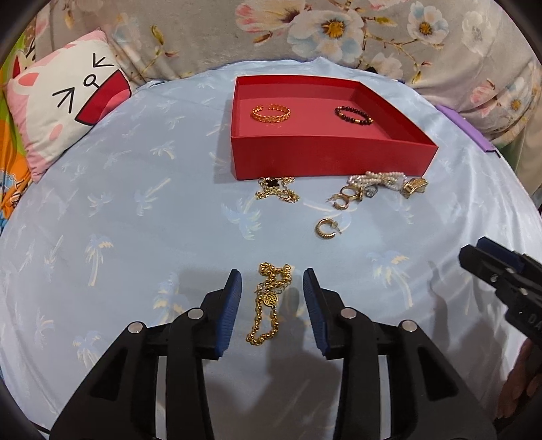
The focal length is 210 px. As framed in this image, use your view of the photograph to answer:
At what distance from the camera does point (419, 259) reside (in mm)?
149

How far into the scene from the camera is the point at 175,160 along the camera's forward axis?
22.6 cm

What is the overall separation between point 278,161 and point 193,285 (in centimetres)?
12.9

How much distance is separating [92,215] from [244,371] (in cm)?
22.2

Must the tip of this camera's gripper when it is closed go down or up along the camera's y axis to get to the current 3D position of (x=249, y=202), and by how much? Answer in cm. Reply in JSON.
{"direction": "up", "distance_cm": 5.1}

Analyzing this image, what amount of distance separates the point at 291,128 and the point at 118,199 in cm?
24.1

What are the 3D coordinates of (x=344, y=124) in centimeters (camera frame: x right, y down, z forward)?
(11.4, -14.9, 28.8)

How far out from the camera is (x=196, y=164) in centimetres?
22.1

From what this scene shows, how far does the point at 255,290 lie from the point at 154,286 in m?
0.08

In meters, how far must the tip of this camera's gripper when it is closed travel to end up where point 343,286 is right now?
0.05

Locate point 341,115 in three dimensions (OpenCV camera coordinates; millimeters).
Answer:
(116, -172, 298)

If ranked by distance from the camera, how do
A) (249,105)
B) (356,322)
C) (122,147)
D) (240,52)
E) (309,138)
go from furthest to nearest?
(240,52)
(249,105)
(122,147)
(309,138)
(356,322)

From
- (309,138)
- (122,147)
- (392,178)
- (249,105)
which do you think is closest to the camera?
(309,138)

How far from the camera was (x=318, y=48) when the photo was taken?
1.427ft

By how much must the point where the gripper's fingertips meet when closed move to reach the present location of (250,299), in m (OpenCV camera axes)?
(-0.014, 0.019, 0.003)

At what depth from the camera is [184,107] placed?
328 mm

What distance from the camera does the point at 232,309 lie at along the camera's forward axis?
0.307 feet

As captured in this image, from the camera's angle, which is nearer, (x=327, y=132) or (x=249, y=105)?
(x=327, y=132)

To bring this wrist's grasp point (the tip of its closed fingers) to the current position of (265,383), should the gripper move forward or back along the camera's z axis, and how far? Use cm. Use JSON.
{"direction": "back", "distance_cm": 3.2}

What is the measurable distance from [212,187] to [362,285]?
0.522 feet

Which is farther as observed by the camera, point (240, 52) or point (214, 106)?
point (240, 52)

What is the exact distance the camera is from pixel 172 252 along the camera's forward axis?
0.501 feet

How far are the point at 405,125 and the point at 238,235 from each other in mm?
276

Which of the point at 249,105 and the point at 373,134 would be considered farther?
the point at 249,105

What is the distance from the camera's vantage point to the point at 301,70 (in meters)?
0.42

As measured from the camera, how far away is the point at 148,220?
0.561 ft

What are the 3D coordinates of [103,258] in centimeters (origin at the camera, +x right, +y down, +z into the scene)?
(-15.3, 3.6, 14.3)
